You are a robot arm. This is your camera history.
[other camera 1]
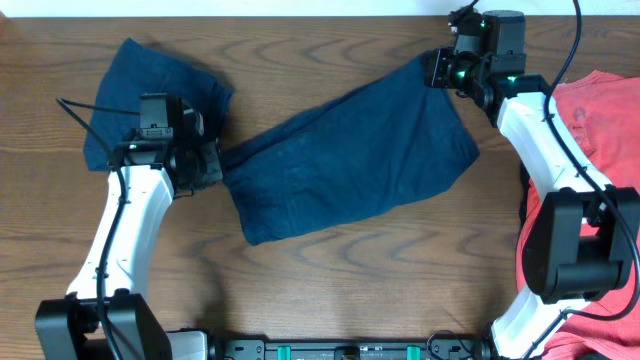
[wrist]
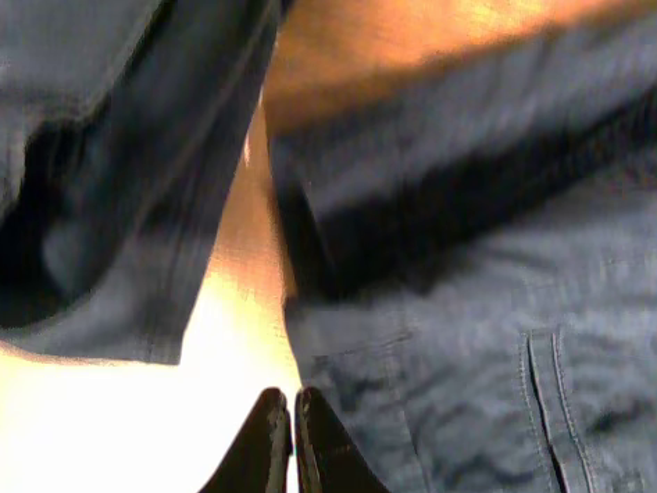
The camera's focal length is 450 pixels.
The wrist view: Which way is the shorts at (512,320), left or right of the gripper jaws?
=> right
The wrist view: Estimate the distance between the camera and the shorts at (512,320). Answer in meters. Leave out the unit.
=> 0.221
